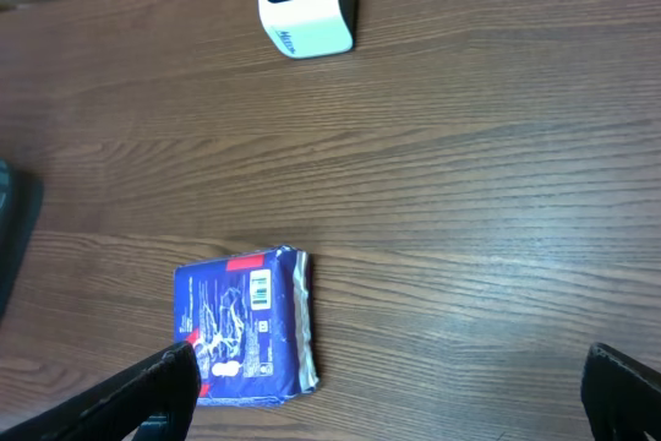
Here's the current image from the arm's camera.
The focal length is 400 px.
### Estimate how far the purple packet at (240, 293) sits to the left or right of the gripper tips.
13.0 cm to the left

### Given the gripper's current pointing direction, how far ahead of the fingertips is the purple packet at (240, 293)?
approximately 21.3 cm

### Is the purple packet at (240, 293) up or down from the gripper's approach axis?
down

